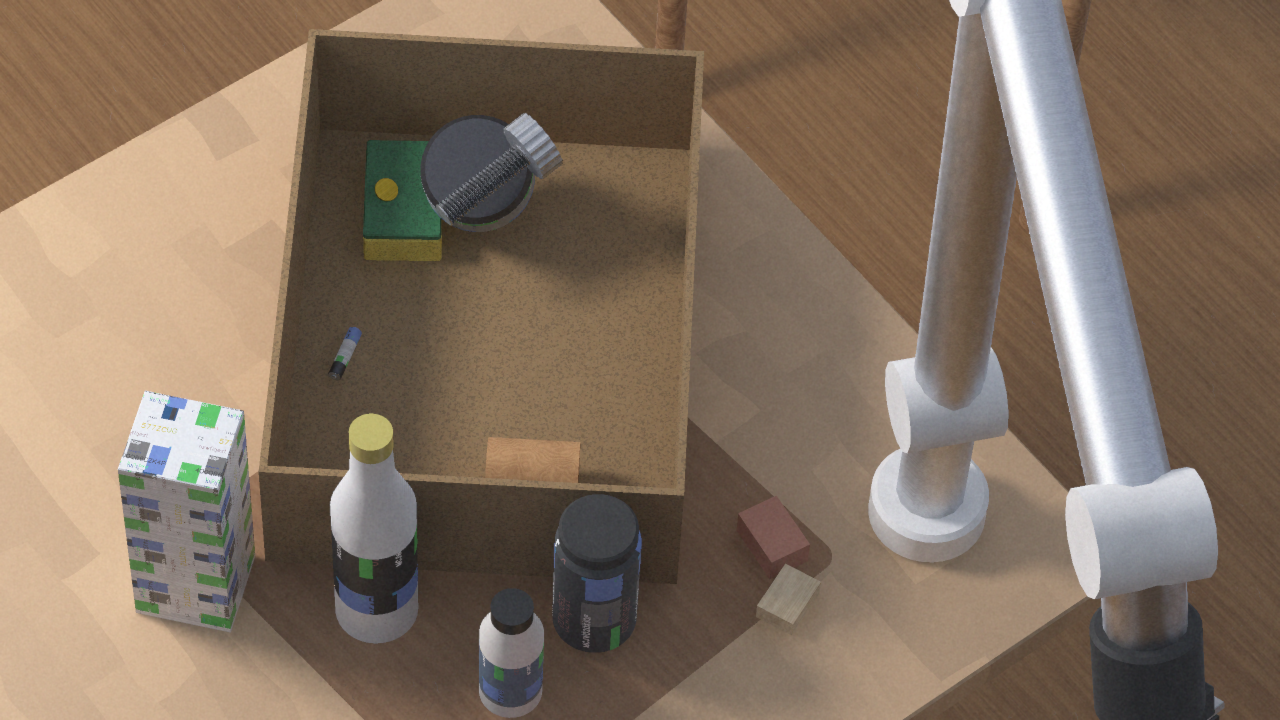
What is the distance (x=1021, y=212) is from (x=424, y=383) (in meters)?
1.039

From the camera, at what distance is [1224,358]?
3.931m

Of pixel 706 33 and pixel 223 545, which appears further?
pixel 706 33

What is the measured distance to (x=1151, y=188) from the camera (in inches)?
159.12

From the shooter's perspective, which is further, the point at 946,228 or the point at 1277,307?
the point at 1277,307

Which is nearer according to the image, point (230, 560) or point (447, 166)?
point (230, 560)

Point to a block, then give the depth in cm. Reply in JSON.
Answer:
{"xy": [772, 536], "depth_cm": 302.9}

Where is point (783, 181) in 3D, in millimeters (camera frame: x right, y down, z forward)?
(139, -173, 4031)

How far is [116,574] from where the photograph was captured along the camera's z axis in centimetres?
301.9

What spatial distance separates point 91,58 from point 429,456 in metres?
1.136

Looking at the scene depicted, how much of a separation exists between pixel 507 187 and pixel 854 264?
2.951 ft

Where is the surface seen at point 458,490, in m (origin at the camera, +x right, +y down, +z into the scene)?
(-0.128, 0.092, 2.939)

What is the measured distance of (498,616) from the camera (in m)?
2.875

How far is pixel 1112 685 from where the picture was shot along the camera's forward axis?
2474 millimetres

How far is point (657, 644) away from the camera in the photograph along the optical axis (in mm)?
3001

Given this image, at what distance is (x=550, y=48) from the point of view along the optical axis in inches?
124.17

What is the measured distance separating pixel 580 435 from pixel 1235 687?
889mm

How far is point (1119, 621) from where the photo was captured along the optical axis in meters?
2.451

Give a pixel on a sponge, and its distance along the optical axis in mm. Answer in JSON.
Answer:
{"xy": [403, 215], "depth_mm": 3163}
